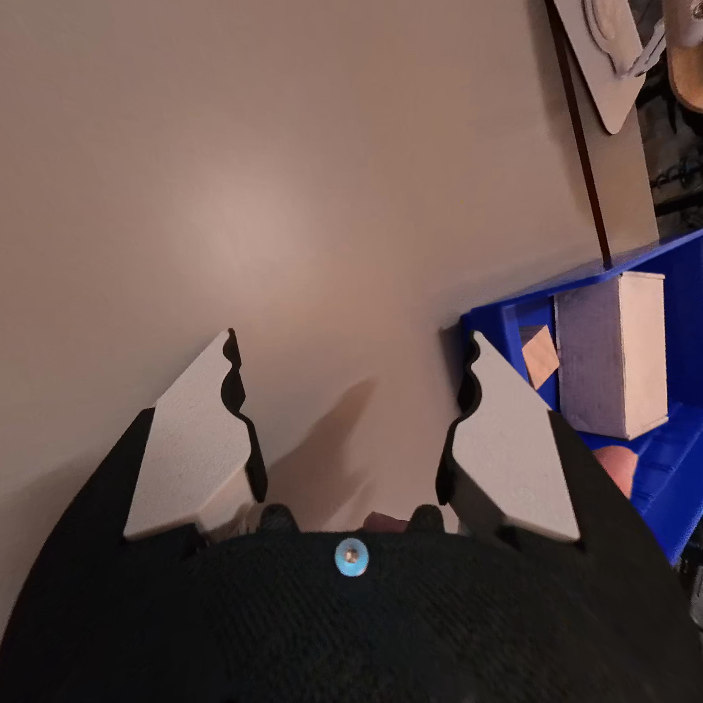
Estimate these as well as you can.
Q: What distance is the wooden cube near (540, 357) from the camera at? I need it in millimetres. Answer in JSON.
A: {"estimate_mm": 234}
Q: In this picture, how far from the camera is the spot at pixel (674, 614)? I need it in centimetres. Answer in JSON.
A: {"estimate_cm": 4.7}
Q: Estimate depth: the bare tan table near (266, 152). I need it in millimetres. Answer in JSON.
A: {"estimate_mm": 174}
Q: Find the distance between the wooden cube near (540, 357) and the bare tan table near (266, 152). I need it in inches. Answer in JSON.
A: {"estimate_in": 9.5}
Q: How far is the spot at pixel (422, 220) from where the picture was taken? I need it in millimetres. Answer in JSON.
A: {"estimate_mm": 230}
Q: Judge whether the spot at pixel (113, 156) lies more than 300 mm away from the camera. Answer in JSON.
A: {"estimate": false}
